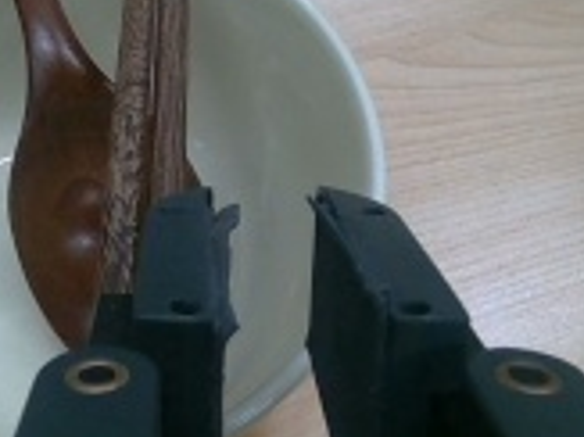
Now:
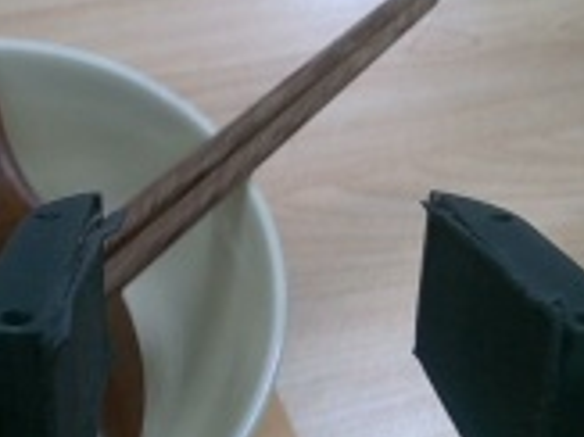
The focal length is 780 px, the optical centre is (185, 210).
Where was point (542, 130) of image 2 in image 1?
out of view
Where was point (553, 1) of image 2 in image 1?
out of view
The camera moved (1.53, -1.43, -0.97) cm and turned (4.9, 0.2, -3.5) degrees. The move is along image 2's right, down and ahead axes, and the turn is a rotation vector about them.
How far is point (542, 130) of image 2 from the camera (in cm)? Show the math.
Same point in image 1: out of view, so can't triangulate
Depth ≈ 27.5 cm
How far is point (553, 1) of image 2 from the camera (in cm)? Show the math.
Same point in image 1: out of view, so can't triangulate
Depth ≈ 31.8 cm
